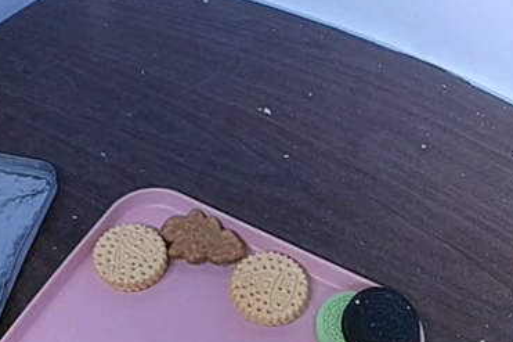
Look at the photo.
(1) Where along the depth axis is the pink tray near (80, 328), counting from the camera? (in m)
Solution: roughly 0.265m
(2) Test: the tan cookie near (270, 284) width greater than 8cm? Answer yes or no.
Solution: no
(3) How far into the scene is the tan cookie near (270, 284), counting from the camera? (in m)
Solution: roughly 0.281m
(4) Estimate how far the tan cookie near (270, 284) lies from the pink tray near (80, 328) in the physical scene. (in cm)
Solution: roughly 11.8cm
